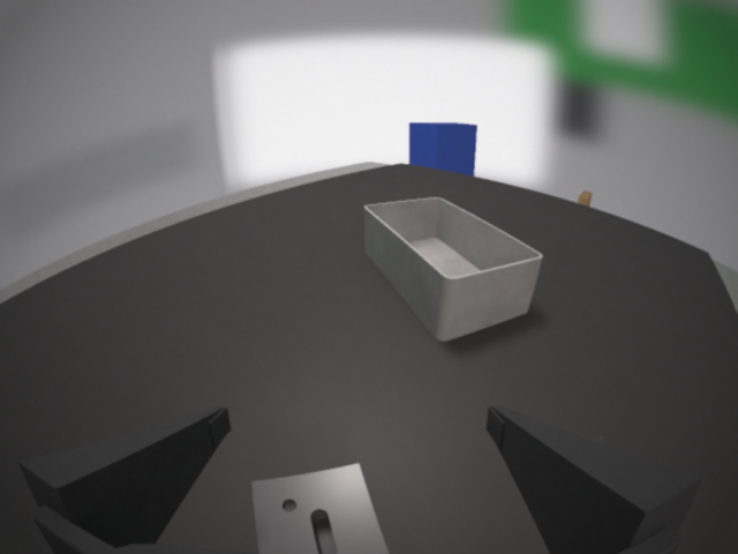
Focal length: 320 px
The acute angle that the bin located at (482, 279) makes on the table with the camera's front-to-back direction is 19 degrees.
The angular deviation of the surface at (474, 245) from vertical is 0 degrees.
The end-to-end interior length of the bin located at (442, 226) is 0.213m.
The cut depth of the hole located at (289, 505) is 0.005m.
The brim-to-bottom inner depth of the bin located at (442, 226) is 0.066m.
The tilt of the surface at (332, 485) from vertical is 90 degrees.
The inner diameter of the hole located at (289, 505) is 0.008m.
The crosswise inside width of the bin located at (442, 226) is 0.119m.
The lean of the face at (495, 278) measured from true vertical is 0 degrees.
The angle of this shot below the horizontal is 30 degrees.
